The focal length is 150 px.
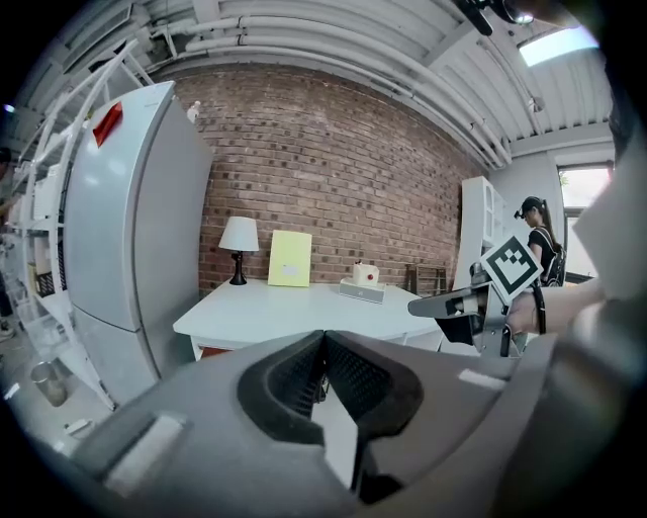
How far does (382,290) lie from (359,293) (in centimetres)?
12.4

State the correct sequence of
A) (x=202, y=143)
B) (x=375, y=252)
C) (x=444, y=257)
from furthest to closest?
(x=444, y=257) > (x=375, y=252) > (x=202, y=143)

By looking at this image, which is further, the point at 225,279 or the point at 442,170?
the point at 442,170

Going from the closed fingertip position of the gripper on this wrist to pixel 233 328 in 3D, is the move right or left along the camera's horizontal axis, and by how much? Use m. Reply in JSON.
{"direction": "left", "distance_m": 0.280}

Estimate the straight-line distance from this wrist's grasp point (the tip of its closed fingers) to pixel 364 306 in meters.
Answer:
0.667

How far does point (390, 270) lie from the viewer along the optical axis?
3.851 ft

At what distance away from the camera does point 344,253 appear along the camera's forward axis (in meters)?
1.062

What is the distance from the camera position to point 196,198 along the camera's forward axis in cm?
67.3

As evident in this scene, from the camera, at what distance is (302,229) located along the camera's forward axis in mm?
976

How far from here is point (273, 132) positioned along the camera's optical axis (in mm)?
847

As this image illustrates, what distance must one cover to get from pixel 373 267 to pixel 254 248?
2.136ft

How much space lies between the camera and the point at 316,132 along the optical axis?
35.88 inches

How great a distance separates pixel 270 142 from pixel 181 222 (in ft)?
2.426

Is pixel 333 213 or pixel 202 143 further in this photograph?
pixel 333 213

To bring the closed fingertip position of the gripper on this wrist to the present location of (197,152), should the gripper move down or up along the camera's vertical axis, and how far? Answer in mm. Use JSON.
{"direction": "up", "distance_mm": 587}

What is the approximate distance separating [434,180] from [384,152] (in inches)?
23.64

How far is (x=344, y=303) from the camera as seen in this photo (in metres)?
0.733

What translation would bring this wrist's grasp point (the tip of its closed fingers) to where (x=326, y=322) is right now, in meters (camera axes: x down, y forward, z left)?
(0.188, 0.426, -0.005)

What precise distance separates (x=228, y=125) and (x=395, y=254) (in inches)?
62.10

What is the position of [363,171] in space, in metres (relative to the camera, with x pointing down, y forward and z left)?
(-0.628, 1.023, -0.302)

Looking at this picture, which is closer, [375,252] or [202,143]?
[202,143]

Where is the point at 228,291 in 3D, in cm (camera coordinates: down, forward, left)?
(17.1, 66.5, 45.2)

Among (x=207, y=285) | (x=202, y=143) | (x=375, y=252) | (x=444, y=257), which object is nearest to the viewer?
(x=202, y=143)

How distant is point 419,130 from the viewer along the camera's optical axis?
1095 millimetres

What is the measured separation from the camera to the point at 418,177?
1.141 m

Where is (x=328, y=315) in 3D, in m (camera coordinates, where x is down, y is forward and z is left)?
(0.236, 0.592, -0.023)

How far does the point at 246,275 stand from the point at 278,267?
0.252 meters
